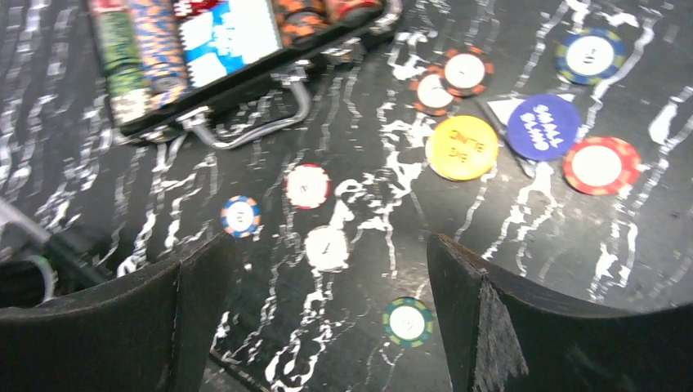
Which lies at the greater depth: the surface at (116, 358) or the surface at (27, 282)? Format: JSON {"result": "surface at (27, 282)"}
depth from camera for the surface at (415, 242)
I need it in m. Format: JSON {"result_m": 0.288}
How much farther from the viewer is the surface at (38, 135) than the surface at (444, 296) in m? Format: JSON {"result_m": 0.315}
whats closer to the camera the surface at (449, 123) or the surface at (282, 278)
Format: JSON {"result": "surface at (449, 123)"}
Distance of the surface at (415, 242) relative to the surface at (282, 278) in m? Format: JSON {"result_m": 0.127}
